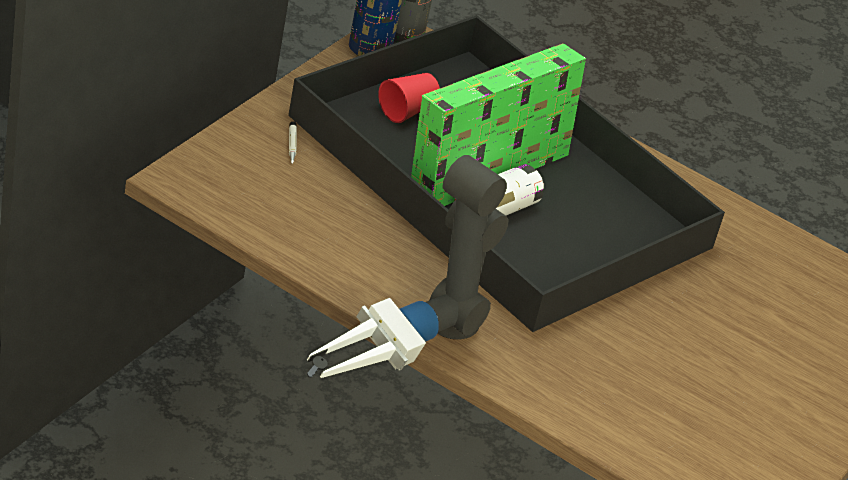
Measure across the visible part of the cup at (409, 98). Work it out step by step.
Real span ≈ 6.4 cm
Opposite edges: (406, 77), (413, 115)
Span in pixels = √((413 - 406)² + (115 - 77)²) = 39 px
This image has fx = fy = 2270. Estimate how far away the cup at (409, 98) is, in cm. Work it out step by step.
Distance from the camera = focal length × real span / span in pixels = 2270 × 6.4 / 39 = 372.5 cm
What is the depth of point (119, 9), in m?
3.67
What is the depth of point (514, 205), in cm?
355.5
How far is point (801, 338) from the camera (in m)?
3.49
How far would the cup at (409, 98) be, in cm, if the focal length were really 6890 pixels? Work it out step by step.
Distance from the camera = focal length × real span / span in pixels = 6890 × 6.4 / 39 = 1130.7 cm
